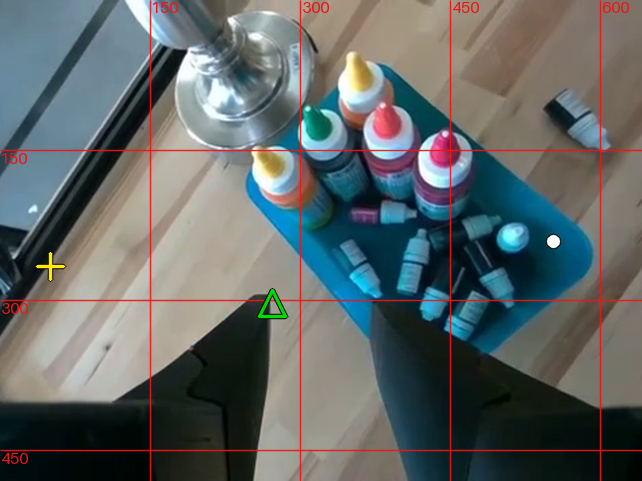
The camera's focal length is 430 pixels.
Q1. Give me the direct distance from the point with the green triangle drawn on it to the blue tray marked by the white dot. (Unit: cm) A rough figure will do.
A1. 20 cm

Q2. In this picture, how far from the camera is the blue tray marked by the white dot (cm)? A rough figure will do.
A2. 26 cm

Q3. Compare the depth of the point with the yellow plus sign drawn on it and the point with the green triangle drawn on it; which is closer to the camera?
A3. the point with the green triangle drawn on it

